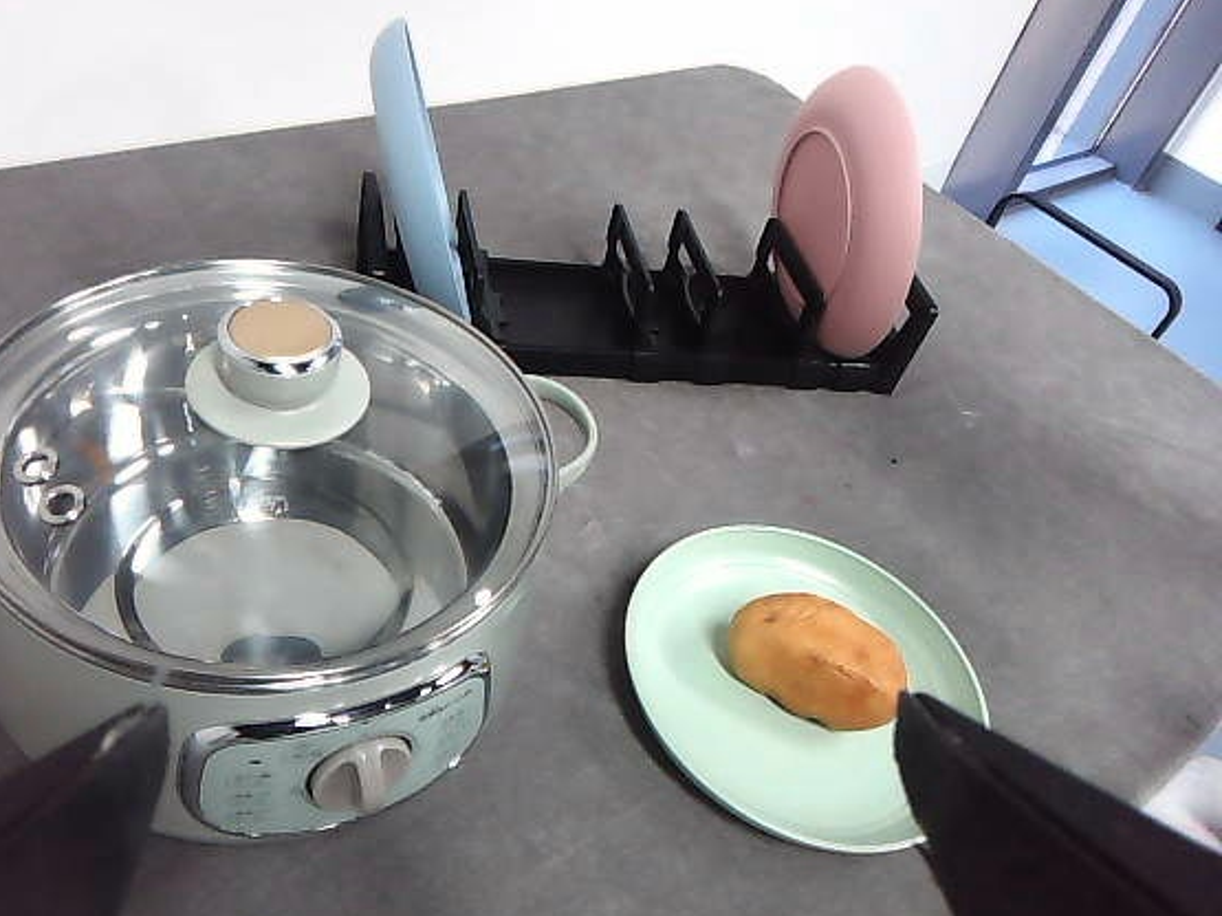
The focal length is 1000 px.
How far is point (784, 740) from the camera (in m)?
0.530
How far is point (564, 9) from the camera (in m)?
0.981
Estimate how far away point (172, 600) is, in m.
0.476
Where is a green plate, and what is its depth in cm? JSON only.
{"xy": [696, 685], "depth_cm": 54.4}
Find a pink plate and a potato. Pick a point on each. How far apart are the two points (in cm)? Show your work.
Pink plate: pixel (846, 201), depth: about 66.1 cm
Potato: pixel (820, 657), depth: about 51.2 cm
Difference across the image: about 28.1 cm
Depth difference = 66.1 - 51.2 = 14.9 cm
Straight-line distance = sqrt(difference across the image^2 + depth difference^2) = sqrt(28.1^2 + 14.9^2) = 31.8 cm
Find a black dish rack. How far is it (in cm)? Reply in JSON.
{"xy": [696, 320], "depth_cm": 73.4}
